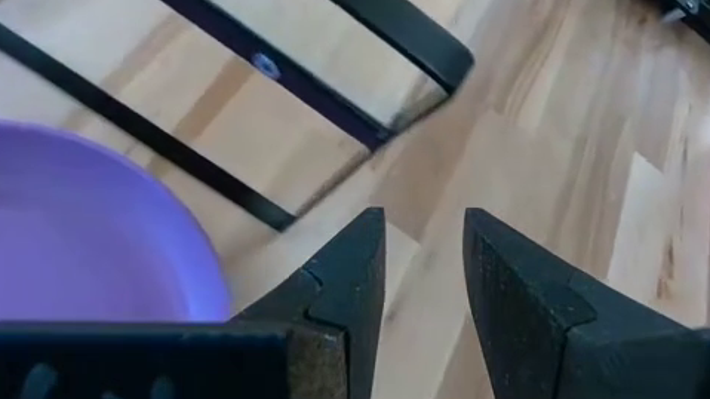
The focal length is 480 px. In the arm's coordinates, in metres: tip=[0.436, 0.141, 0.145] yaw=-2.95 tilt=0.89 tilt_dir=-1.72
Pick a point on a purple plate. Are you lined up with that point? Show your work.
Purple plate: at (43, 232)
Where the gripper would land if it went straight down: (289, 316)
Offset right in the picture ≈ -0.112 m
Offset up in the picture ≈ 0.028 m
Picture right, in the arm's axes = (cos(yaw), sin(yaw)) = (cos(-2.95), sin(-2.95)) = (-0.982, -0.190)
Picture up, in the arm's axes = (-sin(yaw), cos(yaw)) = (0.190, -0.982)
Move = offset right × picture right + offset up × picture up = -0.112 × (-0.982, -0.190) + 0.028 × (0.190, -0.982) = (0.115, -0.006) m
Goal = tip + move = (0.436, 0.141) + (0.115, -0.006) = (0.551, 0.135) m
Distance to move = √(0.115² + (-0.006)²) = 0.115 m
Lined up (within 0.02 m)? 0.115 ≥ 0.02, so no
